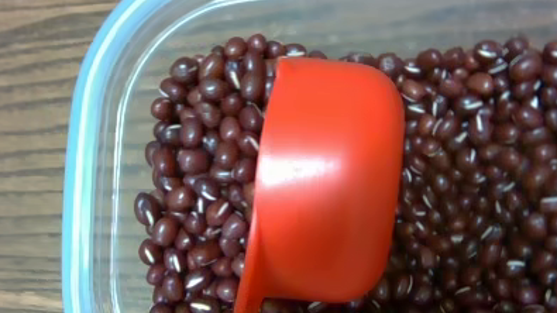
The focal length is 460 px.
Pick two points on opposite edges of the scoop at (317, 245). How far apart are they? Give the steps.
Real span: about 3.1 cm
Edge pixels: (248, 234), (386, 256)
Span in the image = sqrt((386 - 248)^2 + (256 - 234)^2) = 140 px
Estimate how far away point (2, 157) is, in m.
0.195
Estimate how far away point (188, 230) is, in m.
0.125
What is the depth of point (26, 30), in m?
0.197
